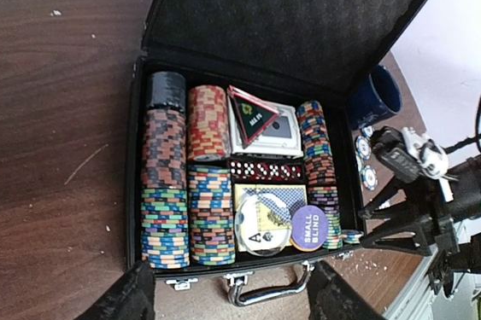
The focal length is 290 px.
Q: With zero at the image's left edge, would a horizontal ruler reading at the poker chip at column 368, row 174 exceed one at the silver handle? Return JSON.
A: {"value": "yes"}
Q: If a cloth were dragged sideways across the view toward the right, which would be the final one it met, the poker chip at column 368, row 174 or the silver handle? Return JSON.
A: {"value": "the poker chip"}
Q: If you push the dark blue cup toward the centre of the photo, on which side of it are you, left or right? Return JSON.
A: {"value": "right"}
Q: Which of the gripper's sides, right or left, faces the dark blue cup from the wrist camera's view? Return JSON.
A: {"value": "right"}
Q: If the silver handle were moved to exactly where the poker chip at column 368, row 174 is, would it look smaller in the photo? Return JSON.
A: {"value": "yes"}
